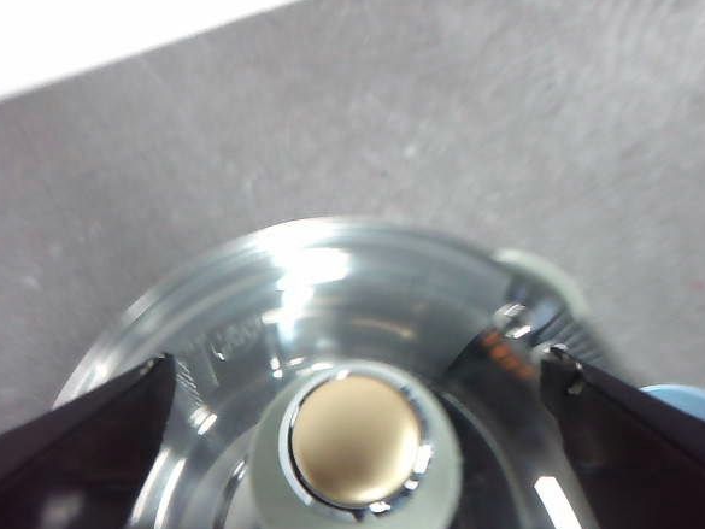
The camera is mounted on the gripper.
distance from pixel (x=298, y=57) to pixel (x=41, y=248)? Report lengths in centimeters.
32.4
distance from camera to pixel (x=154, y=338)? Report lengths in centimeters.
24.7
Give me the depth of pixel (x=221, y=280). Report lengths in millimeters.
263
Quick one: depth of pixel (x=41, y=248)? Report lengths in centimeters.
43.6
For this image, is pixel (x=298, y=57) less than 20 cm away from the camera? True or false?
False.
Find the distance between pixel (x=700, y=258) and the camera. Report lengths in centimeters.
44.9
